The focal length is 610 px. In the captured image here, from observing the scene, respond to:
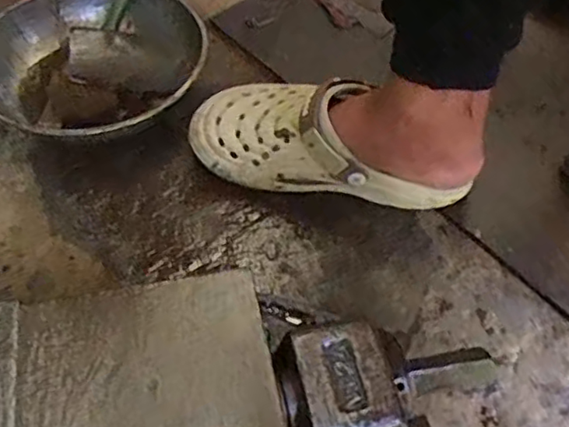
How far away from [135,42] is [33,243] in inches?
9.98

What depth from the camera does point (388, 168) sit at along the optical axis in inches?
21.06

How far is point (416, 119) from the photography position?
50.4 cm

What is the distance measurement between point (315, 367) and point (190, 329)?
0.273 ft

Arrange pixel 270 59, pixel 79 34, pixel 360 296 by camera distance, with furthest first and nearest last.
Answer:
pixel 270 59 → pixel 79 34 → pixel 360 296

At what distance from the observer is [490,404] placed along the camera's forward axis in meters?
0.502

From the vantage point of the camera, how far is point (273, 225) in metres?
0.586

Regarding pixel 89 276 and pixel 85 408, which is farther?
pixel 89 276

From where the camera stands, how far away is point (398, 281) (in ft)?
1.820

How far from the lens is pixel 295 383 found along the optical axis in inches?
15.48

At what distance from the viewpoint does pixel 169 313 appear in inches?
15.87

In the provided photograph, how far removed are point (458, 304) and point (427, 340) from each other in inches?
1.79

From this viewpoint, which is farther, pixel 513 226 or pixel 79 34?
pixel 79 34

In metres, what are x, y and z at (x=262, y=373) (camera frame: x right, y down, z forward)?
(-0.014, 0.098, 0.385)

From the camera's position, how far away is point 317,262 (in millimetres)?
565

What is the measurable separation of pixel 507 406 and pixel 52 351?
0.345 metres

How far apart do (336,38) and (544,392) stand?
1.464ft

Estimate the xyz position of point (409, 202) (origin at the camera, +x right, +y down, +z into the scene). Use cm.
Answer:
(11.5, -1.0, 57.3)

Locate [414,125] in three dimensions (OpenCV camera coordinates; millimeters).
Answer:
(106, -73, 507)

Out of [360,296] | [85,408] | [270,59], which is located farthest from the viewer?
[270,59]

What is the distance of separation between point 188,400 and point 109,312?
79 mm

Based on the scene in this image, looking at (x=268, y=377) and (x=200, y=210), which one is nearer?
(x=268, y=377)

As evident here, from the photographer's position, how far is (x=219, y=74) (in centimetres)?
71.3
